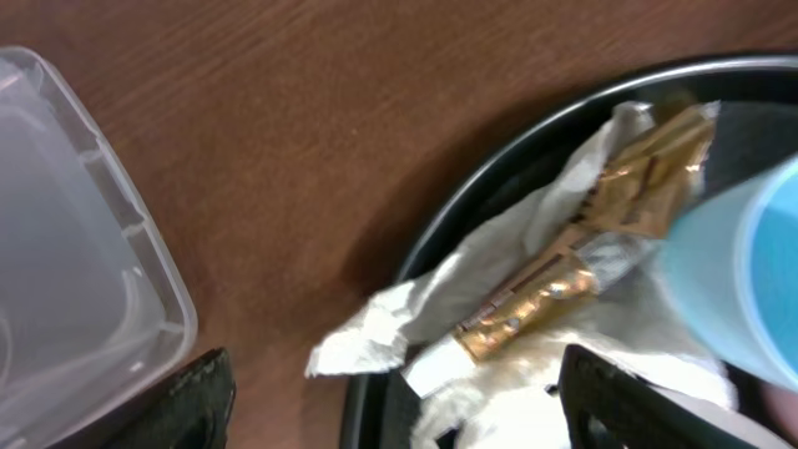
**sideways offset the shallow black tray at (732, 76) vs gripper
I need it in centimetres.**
15.1 centimetres to the right

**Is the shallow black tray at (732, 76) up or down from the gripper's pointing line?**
up

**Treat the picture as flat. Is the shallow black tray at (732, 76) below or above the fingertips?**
above

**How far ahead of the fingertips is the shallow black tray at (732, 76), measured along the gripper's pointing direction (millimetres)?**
123 millimetres

